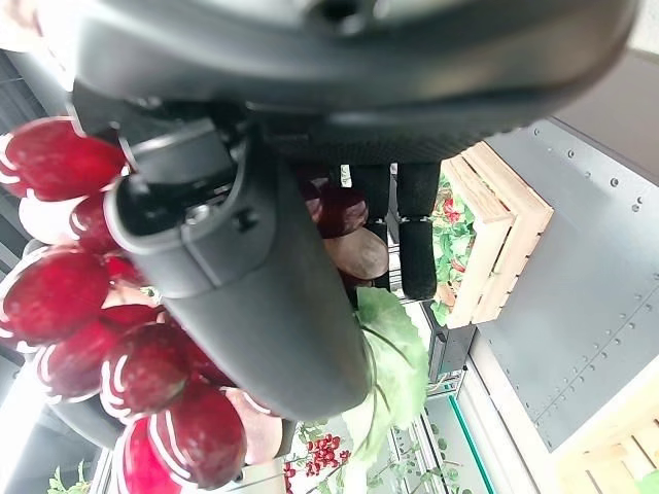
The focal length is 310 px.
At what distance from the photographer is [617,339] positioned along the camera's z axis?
48.4 cm

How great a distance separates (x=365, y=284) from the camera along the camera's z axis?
118mm

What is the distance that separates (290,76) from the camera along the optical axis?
0.045 meters

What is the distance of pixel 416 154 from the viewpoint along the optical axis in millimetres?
77

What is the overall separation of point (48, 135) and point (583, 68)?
12.4 cm

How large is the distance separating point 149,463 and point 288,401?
0.051 meters

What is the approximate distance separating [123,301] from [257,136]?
8.4 cm

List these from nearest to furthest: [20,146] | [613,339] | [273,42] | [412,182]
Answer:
1. [273,42]
2. [20,146]
3. [412,182]
4. [613,339]

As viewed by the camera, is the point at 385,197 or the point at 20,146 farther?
the point at 385,197

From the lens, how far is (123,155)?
9.7 centimetres

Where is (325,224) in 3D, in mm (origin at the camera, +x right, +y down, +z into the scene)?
(0, -12, 113)

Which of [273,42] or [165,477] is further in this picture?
[165,477]

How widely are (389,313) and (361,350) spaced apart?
0.102ft

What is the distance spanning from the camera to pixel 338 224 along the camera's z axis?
11.4 centimetres

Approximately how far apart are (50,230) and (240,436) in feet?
0.298

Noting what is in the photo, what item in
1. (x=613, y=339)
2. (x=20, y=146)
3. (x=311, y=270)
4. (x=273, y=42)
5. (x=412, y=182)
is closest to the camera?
(x=273, y=42)

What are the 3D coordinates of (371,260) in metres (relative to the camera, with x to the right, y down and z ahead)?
(0.017, 0.002, 0.118)

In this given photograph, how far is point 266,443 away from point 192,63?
0.108 metres

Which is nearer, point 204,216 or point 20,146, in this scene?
point 204,216

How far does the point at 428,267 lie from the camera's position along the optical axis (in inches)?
5.68

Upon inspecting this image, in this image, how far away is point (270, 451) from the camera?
106 mm

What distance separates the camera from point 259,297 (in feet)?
0.180

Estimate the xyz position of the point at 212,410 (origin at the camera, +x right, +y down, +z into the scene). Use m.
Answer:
(-0.034, 0.045, 0.091)
